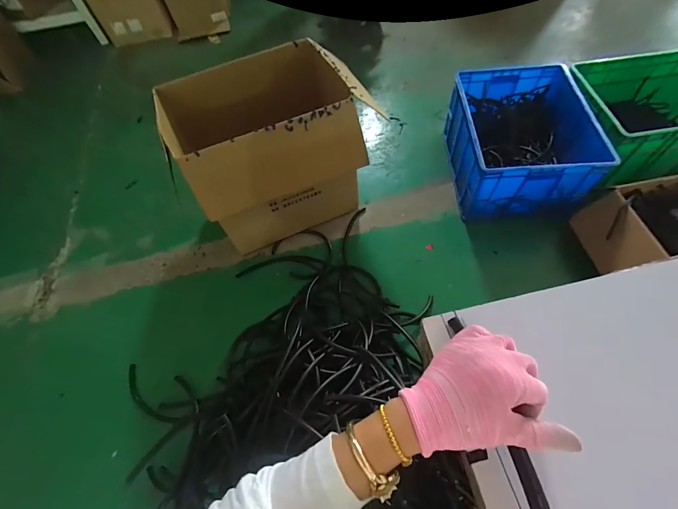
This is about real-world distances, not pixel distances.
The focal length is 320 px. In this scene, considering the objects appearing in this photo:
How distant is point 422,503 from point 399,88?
1647 millimetres

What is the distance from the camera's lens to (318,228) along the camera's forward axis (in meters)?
1.20

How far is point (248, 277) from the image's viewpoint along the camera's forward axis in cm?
116.0

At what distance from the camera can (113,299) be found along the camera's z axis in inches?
41.98

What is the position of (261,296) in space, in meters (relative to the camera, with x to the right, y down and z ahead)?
(-0.278, 0.150, 1.150)

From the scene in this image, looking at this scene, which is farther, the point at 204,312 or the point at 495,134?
the point at 495,134

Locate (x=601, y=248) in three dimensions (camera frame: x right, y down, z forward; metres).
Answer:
(0.818, -0.018, 1.004)

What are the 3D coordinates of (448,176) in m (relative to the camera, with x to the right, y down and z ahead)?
(0.441, -0.315, 1.295)

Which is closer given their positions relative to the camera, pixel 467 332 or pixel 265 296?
pixel 467 332

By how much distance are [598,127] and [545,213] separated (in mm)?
301

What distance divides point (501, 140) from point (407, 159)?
364 millimetres

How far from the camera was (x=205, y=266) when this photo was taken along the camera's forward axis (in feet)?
3.83

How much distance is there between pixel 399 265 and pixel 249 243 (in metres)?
0.53

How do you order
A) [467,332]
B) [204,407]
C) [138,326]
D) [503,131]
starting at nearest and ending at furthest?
[467,332] < [204,407] < [138,326] < [503,131]

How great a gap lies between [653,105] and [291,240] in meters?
1.56

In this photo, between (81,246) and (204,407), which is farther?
(81,246)

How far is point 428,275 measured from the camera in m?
1.10

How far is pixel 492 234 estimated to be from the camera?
1172 millimetres

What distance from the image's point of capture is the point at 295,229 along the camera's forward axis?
1.17m

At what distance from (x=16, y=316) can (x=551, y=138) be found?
1921 mm

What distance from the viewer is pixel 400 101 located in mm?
1569

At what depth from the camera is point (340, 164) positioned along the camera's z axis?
0.98 m

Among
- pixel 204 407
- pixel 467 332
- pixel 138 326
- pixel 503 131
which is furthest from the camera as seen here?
pixel 503 131
